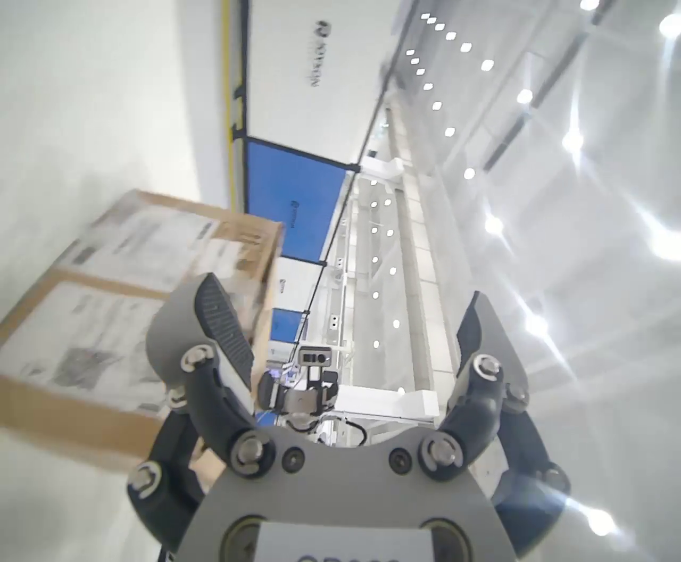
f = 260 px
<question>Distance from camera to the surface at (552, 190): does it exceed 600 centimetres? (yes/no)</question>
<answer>No.</answer>
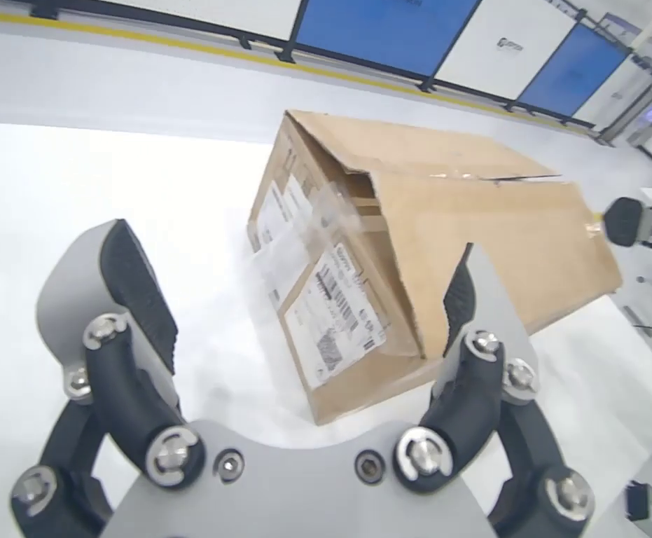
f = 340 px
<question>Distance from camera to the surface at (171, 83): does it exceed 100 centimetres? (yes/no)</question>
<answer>Yes.</answer>
